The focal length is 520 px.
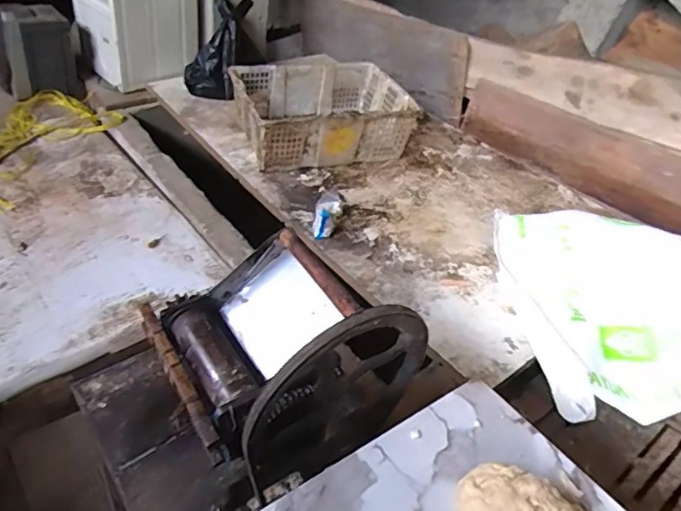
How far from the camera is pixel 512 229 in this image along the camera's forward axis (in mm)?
1125

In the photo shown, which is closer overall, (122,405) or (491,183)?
(122,405)

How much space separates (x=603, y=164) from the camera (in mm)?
1457

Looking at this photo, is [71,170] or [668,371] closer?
[668,371]

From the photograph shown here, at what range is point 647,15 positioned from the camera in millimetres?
2365

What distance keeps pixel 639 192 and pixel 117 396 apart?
4.434 feet

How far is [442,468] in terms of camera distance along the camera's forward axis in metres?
0.586

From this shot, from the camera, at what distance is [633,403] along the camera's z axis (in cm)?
92.6

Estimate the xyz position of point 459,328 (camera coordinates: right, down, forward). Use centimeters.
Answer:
(23.0, 13.9, 105.2)

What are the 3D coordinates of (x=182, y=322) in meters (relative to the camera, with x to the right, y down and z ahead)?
(-0.208, 0.087, 0.670)

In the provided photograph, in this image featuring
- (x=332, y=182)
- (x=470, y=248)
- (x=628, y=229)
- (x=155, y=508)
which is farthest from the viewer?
(x=332, y=182)

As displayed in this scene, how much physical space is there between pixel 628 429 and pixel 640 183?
639mm

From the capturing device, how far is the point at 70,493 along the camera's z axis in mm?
1275

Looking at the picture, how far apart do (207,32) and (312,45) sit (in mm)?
546

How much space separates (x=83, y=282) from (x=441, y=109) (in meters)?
1.293

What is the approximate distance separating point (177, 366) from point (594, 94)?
4.235 feet

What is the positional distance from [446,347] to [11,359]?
30.46 inches

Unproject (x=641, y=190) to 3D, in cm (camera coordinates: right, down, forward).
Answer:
(77.9, -17.3, 142.7)

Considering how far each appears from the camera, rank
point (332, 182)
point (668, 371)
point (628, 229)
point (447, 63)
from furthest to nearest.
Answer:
point (447, 63) > point (332, 182) > point (628, 229) > point (668, 371)

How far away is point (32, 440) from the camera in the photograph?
127.3 cm

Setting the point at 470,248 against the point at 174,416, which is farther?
the point at 470,248

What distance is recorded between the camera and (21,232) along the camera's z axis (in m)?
1.112

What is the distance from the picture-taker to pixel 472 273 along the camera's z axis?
3.871ft
